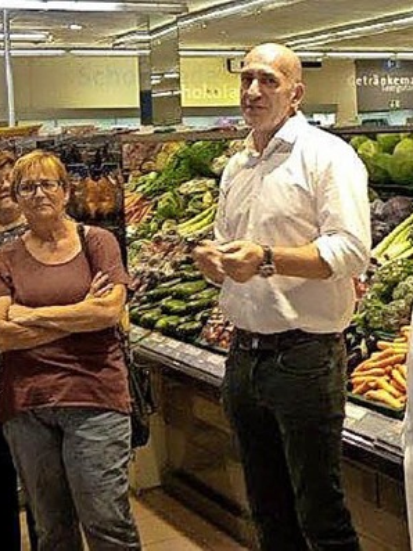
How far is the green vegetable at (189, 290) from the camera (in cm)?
465.6
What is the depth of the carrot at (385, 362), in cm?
327.0
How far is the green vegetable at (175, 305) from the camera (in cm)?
459.8
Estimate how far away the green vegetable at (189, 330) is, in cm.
431.6
